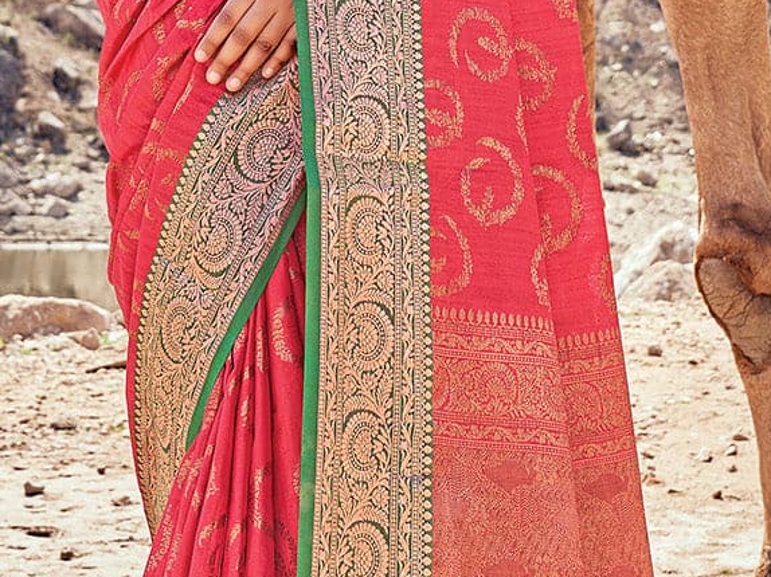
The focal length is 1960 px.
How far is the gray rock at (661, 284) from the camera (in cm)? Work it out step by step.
Edge pixels: (619, 295), (693, 295)
Physical size ≈ 37.6 cm
Size in the image = 693 − 619 = 74 px
Distance from the camera = focal length × physical size ÷ size in the image = 1960 × 37.6 ÷ 74 = 995.9 cm
